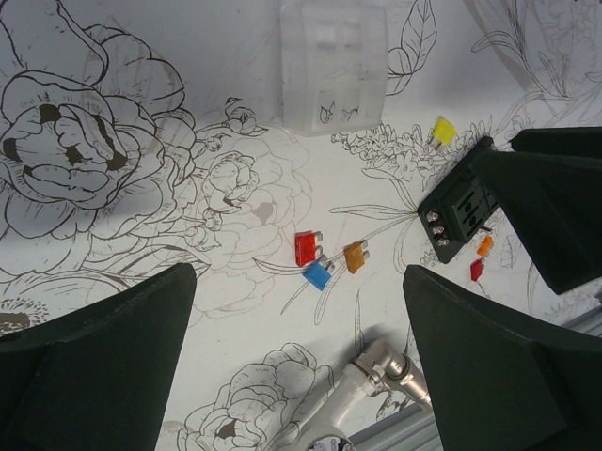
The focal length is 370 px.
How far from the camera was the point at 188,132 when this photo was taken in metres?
0.17

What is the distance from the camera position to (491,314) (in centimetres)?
9.0

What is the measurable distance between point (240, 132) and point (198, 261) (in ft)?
0.23

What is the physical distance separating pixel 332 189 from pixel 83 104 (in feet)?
0.44

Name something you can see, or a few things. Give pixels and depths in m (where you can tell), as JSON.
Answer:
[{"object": "clear plastic cover", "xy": [334, 66]}, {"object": "fuse box", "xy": [459, 209], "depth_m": 0.264}]

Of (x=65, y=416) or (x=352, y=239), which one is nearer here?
(x=65, y=416)

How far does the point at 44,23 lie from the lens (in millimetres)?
130

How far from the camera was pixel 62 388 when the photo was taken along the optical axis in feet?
0.23

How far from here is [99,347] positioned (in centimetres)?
8.2

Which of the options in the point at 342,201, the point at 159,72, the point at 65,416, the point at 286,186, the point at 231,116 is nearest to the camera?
the point at 65,416

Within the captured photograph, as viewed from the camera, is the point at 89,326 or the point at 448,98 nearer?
the point at 89,326

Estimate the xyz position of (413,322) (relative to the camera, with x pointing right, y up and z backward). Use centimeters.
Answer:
(4.2, -3.6, -13.7)

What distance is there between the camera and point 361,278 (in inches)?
10.47

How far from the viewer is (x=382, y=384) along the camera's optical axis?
32.8 cm

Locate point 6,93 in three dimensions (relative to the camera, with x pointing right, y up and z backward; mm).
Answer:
(-106, 48, -131)

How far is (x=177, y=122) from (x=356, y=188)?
116mm

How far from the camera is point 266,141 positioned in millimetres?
190
